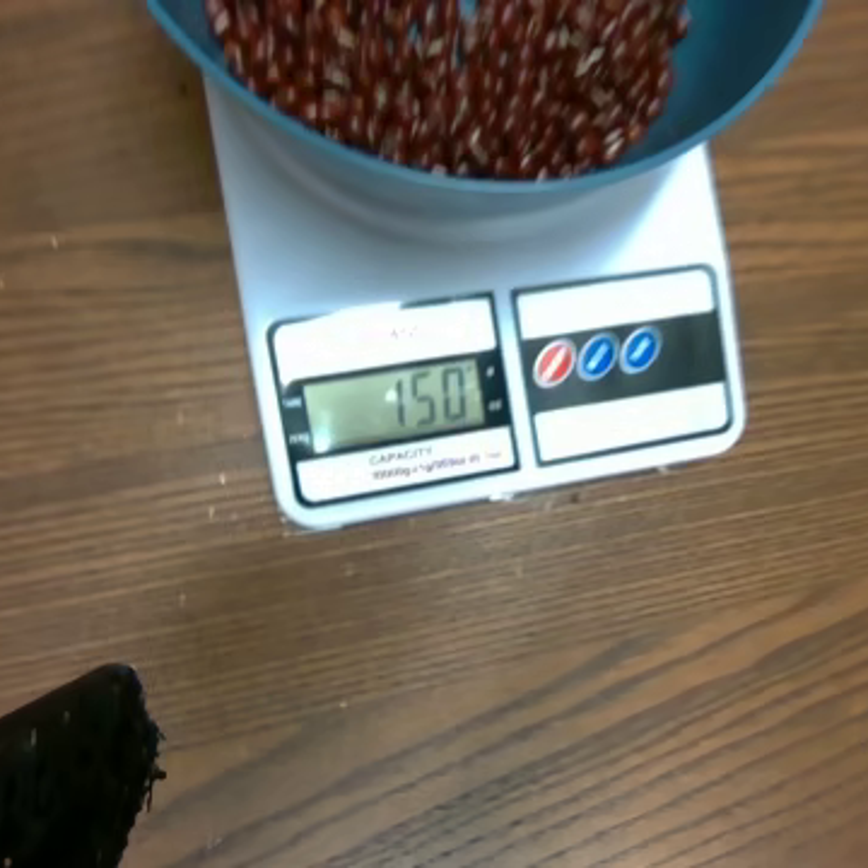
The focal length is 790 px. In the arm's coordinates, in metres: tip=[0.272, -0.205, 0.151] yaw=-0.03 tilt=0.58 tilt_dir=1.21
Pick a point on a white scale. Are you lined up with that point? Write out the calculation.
White scale: pixel (493, 358)
Where the gripper would land: (429, 581)
Offset right in the picture ≈ 0.017 m
Offset up in the picture ≈ 0.071 m
Picture right, in the arm's axes = (cos(yaw), sin(yaw)) = (cos(-0.03), sin(-0.03)) = (1.000, -0.030)
Picture up, in the arm's axes = (-sin(yaw), cos(yaw)) = (0.030, 1.000)
Move = offset right · picture right + offset up · picture up = 0.017 · (1.000, -0.030) + 0.071 · (0.030, 1.000) = (0.019, 0.070) m
New position = tip + move = (0.272, -0.205) + (0.019, 0.070) = (0.291, -0.135) m
Distance to move = √(0.019² + 0.070²) = 0.073 m
Lined up (within 0.02 m)? 0.073 ≥ 0.02, so no
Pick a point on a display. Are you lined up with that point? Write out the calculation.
Display: pixel (406, 401)
Where the gripper would land: (429, 581)
Offset right in the picture ≈ -0.010 m
Offset up in the picture ≈ 0.056 m
Picture right, in the arm's axes = (cos(yaw), sin(yaw)) = (cos(-0.03), sin(-0.03)) = (1.000, -0.030)
Picture up, in the arm's axes = (-sin(yaw), cos(yaw)) = (0.030, 1.000)
Move = offset right · picture right + offset up · picture up = -0.010 · (1.000, -0.030) + 0.056 · (0.030, 1.000) = (-0.008, 0.056) m
New position = tip + move = (0.272, -0.205) + (-0.008, 0.056) = (0.264, -0.149) m
Distance to move = √((-0.008)² + 0.056²) = 0.057 m
Lined up (within 0.02 m)? 0.057 ≥ 0.02, so no
